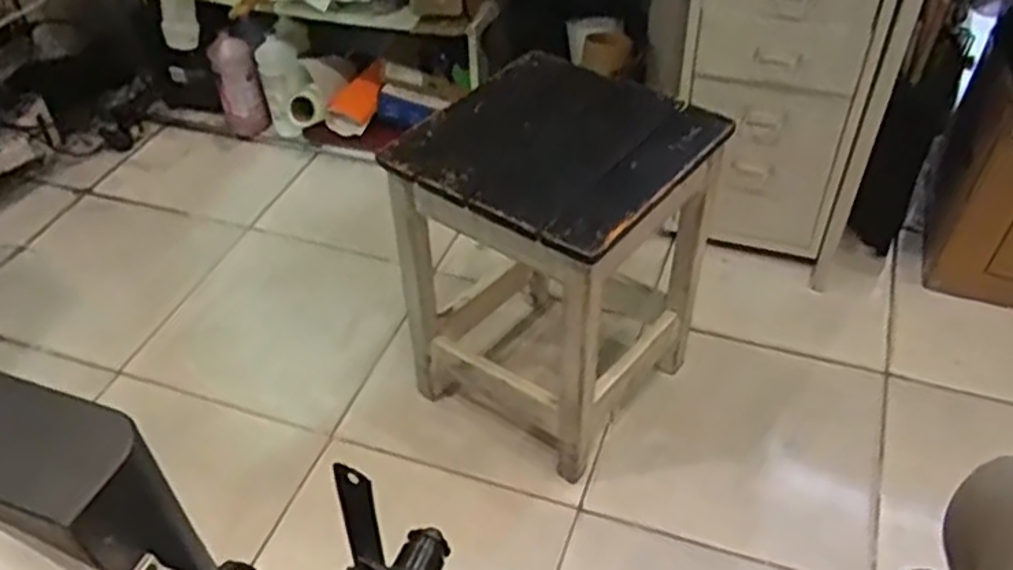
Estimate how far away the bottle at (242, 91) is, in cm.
177.1
